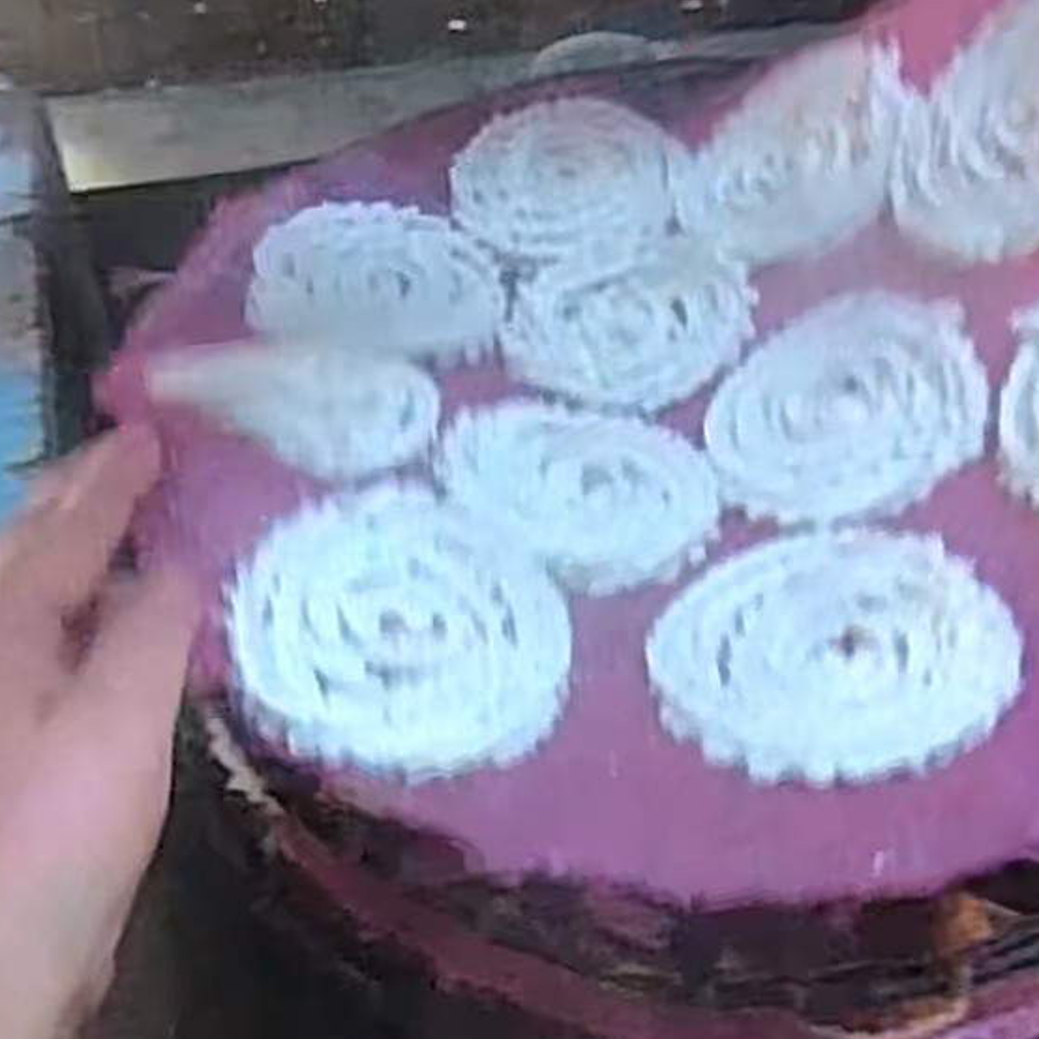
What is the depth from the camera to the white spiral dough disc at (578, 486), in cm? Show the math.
Opposite edges: (434, 474), (718, 524)
Physical span across the line of sight ≈ 7.7 cm
Apparent span = sqrt((718 - 434)^2 + (524 - 474)^2) = 288 px
Focal length ≈ 1490 px
Depth = focal length * physical span / apparent span = 1490 * 7.7 / 288 = 39.8 cm
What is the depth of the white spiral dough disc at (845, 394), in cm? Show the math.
Opposite edges: (705, 408), (989, 407)
Physical span across the line of sight ≈ 7.7 cm
Apparent span = sqrt((989 - 705)^2 + (408 - 407)^2) = 284 px
Depth = focal length * physical span / apparent span = 1490 * 7.7 / 284 = 40.4 cm
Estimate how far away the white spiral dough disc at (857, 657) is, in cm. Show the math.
Opposite edges: (645, 655), (1024, 655)
Physical span across the line of sight ≈ 8.7 cm
Apparent span = 1024 - 645 = 379 px
Depth = focal length * physical span / apparent span = 1490 * 8.7 / 379 = 34.2 cm
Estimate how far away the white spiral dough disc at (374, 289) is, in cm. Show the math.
Opposite edges: (252, 260), (505, 294)
Physical span across the line of sight ≈ 8.3 cm
Apparent span = sqrt((505 - 252)^2 + (294 - 260)^2) = 255 px
Depth = focal length * physical span / apparent span = 1490 * 8.3 / 255 = 48.5 cm
